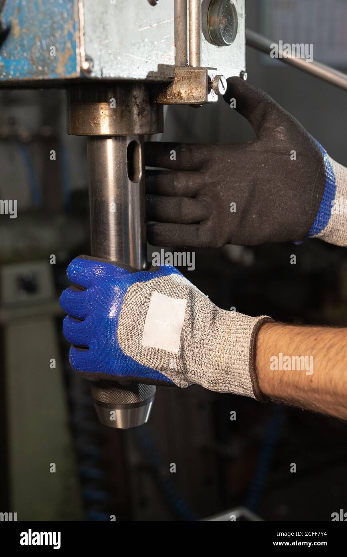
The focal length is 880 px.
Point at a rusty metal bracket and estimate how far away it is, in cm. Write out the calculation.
Position in the image: (186, 87)
Edge pixels: (151, 95), (212, 82)
Apparent size = √((212 − 151)² + (95 − 82)²) = 62 px
Actual size ≈ 4.9 cm
Depth = focal length × actual size / apparent size = 880 × 4.9 / 62 = 69.5 cm
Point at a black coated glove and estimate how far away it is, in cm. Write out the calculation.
Position in the image: (237, 182)
Edge pixels: (147, 216), (321, 151)
Apparent size = √((321 − 147)² + (216 − 151)²) = 186 px
Actual size ≈ 18.1 cm
Depth = focal length × actual size / apparent size = 880 × 18.1 / 186 = 85.6 cm
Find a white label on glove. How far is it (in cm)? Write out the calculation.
Position in the image: (164, 322)
Edge pixels: (160, 348), (168, 295)
Apparent size = √((168 − 160)² + (348 − 295)²) = 54 px
Actual size ≈ 4.5 cm
Depth = focal length × actual size / apparent size = 880 × 4.5 / 54 = 73.3 cm
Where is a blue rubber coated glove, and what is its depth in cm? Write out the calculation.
Position in the image: (155, 331)
Edge pixels: (60, 299), (252, 362)
Apparent size = √((252 − 60)² + (362 − 299)²) = 202 px
Actual size ≈ 17.6 cm
Depth = focal length × actual size / apparent size = 880 × 17.6 / 202 = 76.7 cm
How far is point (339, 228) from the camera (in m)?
0.925
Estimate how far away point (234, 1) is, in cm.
73.4
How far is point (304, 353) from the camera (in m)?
0.736
